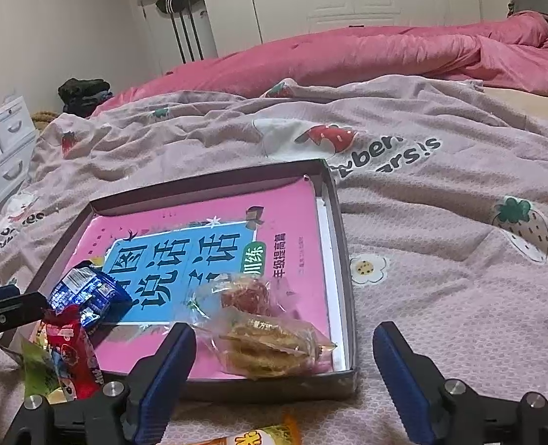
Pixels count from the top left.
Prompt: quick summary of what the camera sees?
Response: A robot gripper is over a bed with a strawberry-print sheet, where a shallow dark-rimmed tray holds a pink and blue Chinese book and some wrapped snacks, with more packets nearby and a pink blanket behind.

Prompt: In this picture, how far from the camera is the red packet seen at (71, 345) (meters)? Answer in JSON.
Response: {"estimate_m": 0.125}

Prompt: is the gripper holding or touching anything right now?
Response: No, the black jaws look open with nothing held between them.

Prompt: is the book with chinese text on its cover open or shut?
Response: Shut, lying cover up

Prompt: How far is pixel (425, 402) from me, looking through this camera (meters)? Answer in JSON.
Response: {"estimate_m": 0.062}

